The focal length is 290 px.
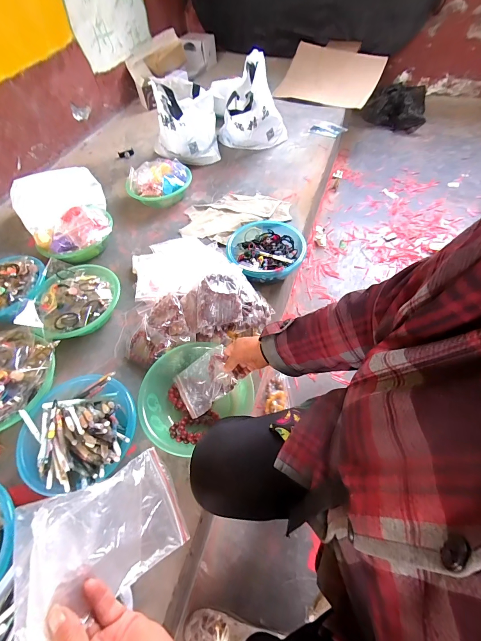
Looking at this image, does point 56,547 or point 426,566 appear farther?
point 56,547

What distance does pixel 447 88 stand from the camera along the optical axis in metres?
1.81

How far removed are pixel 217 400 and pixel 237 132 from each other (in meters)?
1.12

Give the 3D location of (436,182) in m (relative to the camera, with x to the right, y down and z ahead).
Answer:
(0.943, -0.665, 1.393)

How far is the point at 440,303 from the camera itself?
18.6cm

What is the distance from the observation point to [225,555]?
665mm

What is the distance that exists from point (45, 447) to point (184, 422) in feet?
0.85

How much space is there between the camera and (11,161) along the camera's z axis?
1.18 m

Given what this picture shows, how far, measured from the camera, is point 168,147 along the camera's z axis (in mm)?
1216

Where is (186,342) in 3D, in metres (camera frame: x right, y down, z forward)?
(-0.128, 0.052, 0.679)

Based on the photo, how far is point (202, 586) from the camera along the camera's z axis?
626mm

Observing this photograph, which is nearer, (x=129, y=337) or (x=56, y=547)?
(x=56, y=547)

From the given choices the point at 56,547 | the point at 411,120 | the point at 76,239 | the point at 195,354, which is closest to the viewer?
the point at 56,547

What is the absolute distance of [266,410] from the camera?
0.82 m

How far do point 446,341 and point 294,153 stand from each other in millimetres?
1322

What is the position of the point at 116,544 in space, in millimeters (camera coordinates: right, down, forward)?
(-124, 226, 291)

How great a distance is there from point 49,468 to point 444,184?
1.82m

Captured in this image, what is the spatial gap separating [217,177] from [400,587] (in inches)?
48.87

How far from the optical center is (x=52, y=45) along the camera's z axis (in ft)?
4.18

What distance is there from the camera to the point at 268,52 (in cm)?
203.2

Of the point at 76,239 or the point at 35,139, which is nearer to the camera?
the point at 76,239

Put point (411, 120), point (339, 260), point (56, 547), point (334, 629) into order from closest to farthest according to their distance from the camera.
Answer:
point (56, 547) < point (334, 629) < point (339, 260) < point (411, 120)

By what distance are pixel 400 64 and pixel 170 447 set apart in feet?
7.90
